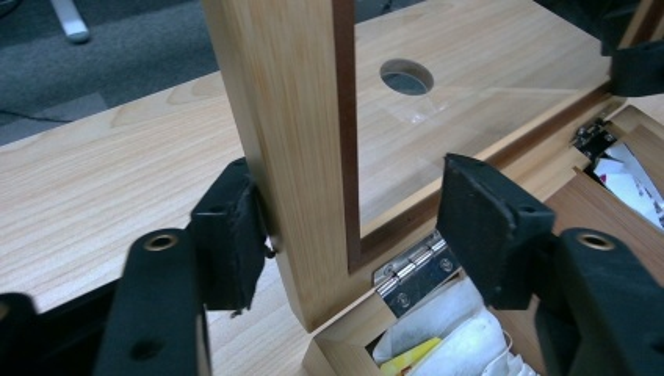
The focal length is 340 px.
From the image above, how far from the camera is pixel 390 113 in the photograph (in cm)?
27.9

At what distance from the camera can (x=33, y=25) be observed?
49.19 inches

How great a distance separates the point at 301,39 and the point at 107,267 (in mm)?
187

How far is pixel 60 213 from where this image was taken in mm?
198

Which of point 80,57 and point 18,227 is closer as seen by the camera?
point 18,227

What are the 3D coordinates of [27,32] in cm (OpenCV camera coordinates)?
(-110.3, -56.6, 122.5)

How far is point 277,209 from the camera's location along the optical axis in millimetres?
74

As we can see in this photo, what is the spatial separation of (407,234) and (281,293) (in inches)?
3.84

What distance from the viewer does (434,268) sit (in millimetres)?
130

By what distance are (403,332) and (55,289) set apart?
17.7 cm

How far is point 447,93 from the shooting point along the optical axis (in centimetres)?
30.3

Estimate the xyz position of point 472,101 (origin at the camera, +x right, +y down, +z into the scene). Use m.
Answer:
(0.125, -0.078, 0.302)

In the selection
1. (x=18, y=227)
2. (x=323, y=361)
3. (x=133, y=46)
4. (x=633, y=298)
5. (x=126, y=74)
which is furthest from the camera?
(x=133, y=46)

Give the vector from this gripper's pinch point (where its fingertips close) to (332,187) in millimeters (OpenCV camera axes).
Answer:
(-10, -2, -34)

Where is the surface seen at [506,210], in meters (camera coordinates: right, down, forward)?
(0.037, 0.005, 0.072)

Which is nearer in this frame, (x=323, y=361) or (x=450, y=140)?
(x=323, y=361)

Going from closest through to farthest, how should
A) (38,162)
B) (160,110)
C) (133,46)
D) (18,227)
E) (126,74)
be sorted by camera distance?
(18,227) → (38,162) → (160,110) → (126,74) → (133,46)

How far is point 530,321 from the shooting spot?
137 millimetres

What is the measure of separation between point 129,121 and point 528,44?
0.392m

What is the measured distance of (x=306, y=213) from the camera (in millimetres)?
77

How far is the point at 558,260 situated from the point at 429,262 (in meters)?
0.067

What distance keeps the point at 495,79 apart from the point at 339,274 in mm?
302

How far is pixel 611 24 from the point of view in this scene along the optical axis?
7.32 inches

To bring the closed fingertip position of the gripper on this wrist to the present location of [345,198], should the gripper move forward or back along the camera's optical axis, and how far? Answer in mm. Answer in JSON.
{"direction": "back", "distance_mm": 31}

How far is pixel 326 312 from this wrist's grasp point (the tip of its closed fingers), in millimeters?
41

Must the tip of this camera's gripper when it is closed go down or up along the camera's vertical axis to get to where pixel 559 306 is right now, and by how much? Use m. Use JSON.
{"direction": "down", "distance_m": 0.020}
